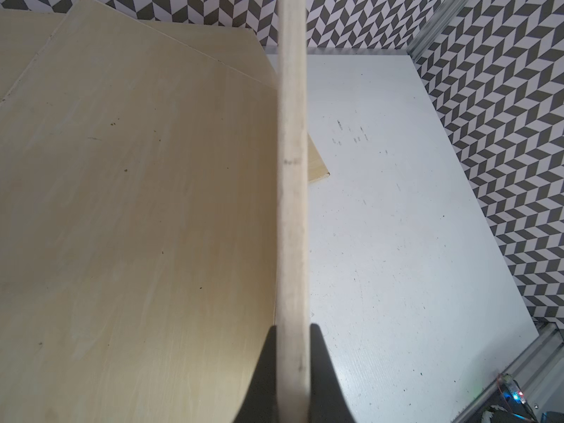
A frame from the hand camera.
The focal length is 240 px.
> Determine whether the surface at (495, 37) or the surface at (441, 284) is closer to the camera.
The surface at (441, 284), by the look of it.
> Estimate the distance between the camera and the surface at (16, 95). A rough figure will do.
About 24 cm.
> I need the depth offset of the surface at (535, 106) relative to the surface at (153, 354), please. A rough figure will do.
Just about 34 cm.
